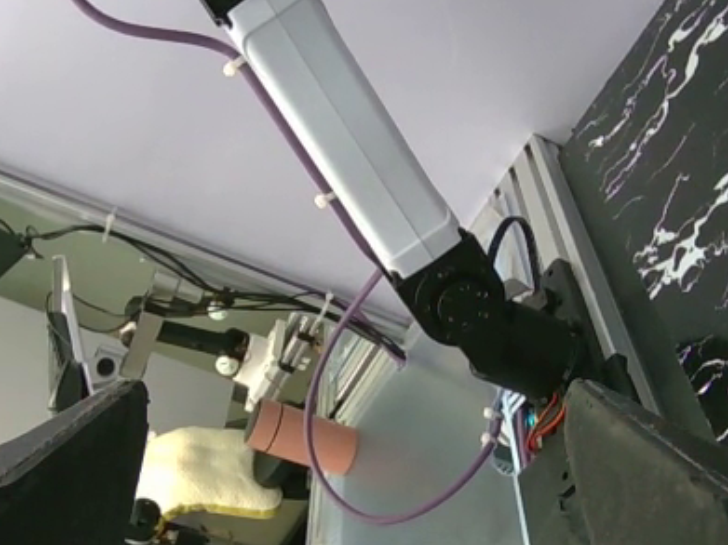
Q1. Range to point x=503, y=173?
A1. 80.2 centimetres

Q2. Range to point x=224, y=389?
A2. 296.0 centimetres

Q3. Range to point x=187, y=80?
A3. 74.1 centimetres

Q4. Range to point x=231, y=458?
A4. 233.5 centimetres

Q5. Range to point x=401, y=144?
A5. 46.3 centimetres

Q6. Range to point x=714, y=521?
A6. 8.4 centimetres

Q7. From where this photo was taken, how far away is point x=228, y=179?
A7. 80.7 centimetres

